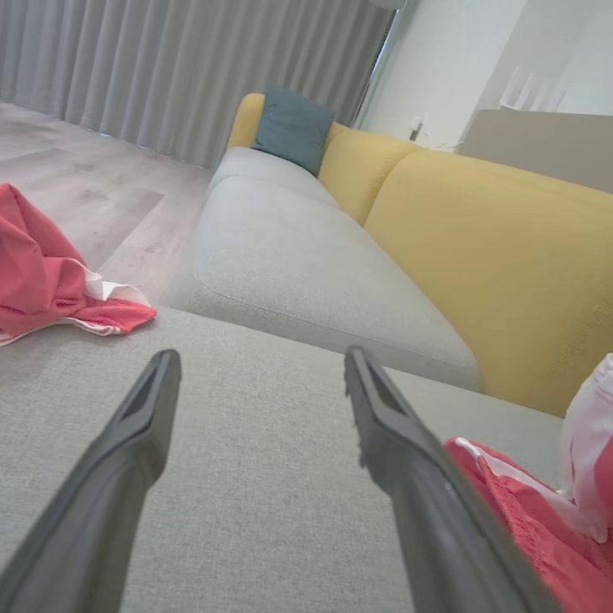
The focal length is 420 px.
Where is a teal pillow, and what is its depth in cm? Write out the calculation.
Pixel: (296, 120)
Endpoints: (262, 115), (324, 143)
Size in the image = sqrt((324 - 262)^2 + (143 - 115)^2) = 68 px
Physical size ≈ 42.6 cm
Depth = focal length * physical size / size in the image = 420 * 42.6 / 68 = 263.1 cm
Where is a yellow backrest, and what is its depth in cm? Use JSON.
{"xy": [569, 275], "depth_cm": 66.9}
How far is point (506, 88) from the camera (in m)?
1.639
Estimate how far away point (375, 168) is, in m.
1.691
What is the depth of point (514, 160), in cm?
138.5
